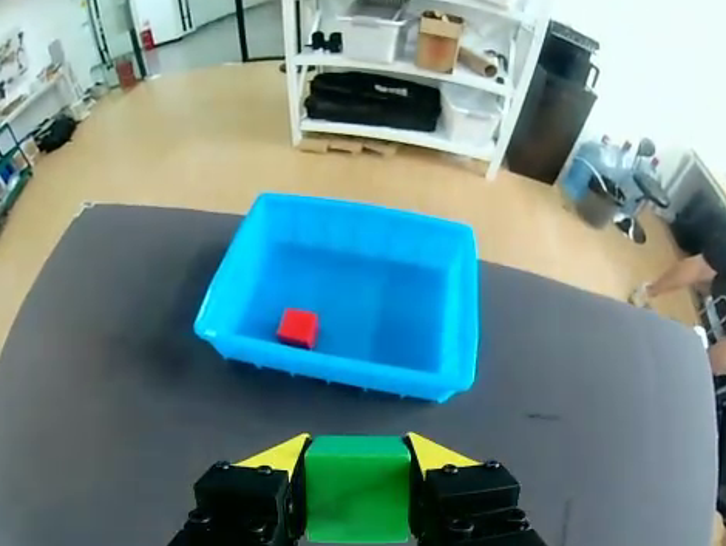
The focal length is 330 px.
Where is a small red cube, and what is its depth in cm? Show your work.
Pixel: (298, 325)
Edges: (280, 324), (316, 332)
Size in pixels = sqrt((316 - 280)^2 + (332 - 324)^2) = 37 px
Real size ≈ 3.4 cm
Depth = focal length * real size / size in pixels = 330 * 3.4 / 37 = 30.3 cm
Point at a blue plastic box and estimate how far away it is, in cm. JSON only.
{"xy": [388, 277], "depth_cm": 35.8}
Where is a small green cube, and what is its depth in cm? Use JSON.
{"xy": [357, 475], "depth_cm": 9.3}
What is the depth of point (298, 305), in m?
0.335
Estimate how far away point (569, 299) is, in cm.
36.6
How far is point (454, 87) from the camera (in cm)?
141.5
